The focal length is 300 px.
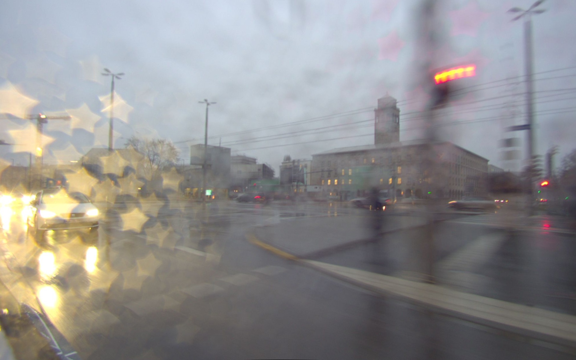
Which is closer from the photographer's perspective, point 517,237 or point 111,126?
point 517,237

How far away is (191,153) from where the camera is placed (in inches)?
3069

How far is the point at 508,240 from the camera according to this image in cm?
535

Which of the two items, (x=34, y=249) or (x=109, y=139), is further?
(x=109, y=139)

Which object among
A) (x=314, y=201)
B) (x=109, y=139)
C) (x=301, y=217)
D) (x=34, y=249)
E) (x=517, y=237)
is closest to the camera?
(x=517, y=237)

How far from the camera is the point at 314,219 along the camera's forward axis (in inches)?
534

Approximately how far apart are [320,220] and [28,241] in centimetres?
1064

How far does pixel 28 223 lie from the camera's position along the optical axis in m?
11.1

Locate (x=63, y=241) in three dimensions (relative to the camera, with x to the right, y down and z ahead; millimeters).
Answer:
(-7699, 2108, 10450)

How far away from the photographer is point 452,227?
36.2 feet

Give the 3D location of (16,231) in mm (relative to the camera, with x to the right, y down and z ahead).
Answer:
(-9020, 1711, 10100)

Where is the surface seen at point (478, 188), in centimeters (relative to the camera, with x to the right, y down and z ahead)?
(377, 19, 578)

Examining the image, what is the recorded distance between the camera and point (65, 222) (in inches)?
413

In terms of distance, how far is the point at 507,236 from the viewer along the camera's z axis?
5.31 meters

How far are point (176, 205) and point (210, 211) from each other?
4.84m

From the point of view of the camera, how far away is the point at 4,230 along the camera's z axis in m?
10.6

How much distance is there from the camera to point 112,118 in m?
34.0

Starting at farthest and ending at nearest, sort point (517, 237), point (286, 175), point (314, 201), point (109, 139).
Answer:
point (286, 175) → point (314, 201) → point (109, 139) → point (517, 237)

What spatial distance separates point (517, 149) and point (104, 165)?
37.2 meters

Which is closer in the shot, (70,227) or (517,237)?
(517,237)

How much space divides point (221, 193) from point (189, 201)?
208 inches

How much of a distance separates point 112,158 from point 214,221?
14.0m

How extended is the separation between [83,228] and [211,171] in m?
67.3
